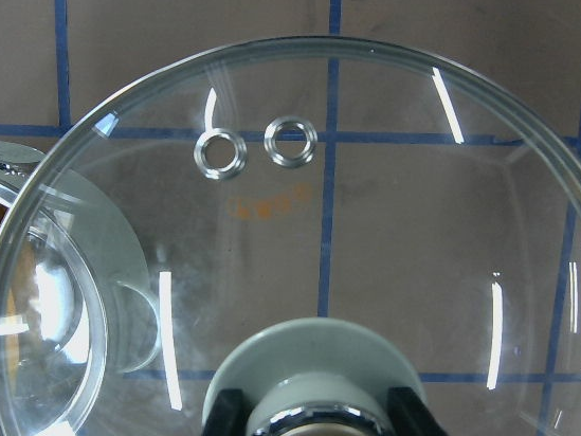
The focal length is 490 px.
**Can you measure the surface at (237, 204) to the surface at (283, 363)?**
Approximately 27.4 cm.

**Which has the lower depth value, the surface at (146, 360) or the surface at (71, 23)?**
The surface at (146, 360).

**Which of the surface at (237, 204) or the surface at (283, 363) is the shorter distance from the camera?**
The surface at (283, 363).

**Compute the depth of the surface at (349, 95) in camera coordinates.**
Approximately 41.9 cm.

